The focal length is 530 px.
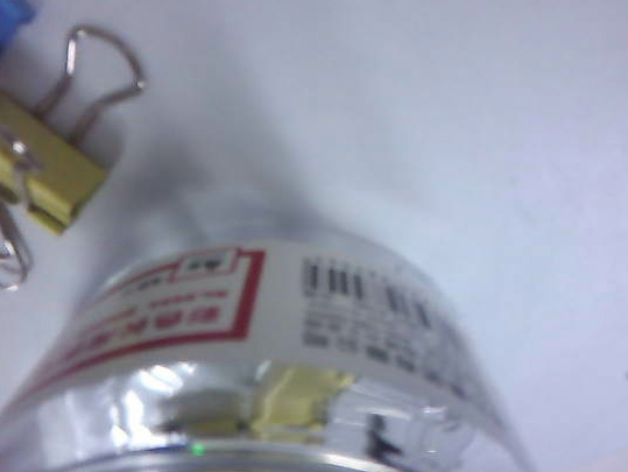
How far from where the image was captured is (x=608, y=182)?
3.98 inches

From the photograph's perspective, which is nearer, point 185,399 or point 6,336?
point 185,399

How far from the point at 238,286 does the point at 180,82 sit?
3.8cm

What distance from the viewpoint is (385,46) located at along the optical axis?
0.301 feet

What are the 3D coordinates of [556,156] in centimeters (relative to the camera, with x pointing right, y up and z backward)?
(4.6, 1.5, -9.9)

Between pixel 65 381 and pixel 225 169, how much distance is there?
0.147 feet

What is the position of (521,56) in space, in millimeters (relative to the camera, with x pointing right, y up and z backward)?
(36, 31, -92)

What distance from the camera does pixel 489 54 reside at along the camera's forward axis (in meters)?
0.092

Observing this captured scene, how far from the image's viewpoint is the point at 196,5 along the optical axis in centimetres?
8.9

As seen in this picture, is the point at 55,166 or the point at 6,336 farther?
the point at 6,336

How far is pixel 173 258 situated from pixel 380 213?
0.040m

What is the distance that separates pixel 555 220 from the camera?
10.4 cm

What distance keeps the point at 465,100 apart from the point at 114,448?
0.082 metres

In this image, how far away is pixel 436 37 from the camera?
91 mm

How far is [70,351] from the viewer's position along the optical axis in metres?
0.090

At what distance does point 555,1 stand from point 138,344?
8.8 centimetres

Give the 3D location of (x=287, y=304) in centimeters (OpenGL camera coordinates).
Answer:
(-0.4, -1.1, -8.4)

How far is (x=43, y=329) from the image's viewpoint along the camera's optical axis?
0.379 ft

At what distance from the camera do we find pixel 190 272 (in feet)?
0.303

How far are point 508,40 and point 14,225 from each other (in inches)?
3.88
